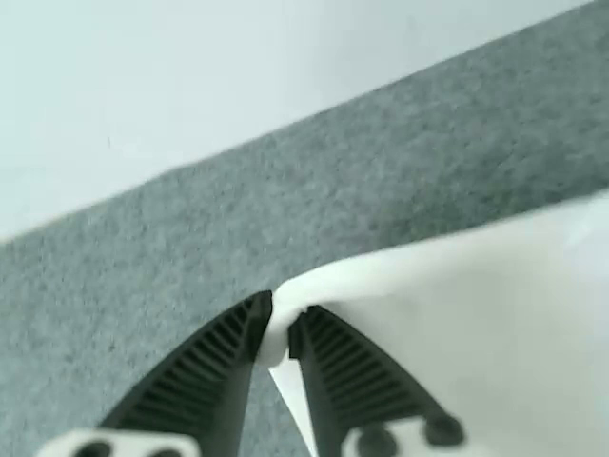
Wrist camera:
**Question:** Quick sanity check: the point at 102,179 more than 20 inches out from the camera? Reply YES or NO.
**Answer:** NO

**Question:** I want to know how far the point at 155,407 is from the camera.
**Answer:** ~3.3 inches

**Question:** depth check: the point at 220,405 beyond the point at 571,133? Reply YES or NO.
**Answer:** NO

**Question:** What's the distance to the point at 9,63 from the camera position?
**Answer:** ~9.7 inches

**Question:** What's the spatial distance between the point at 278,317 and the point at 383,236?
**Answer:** ~6.4 inches

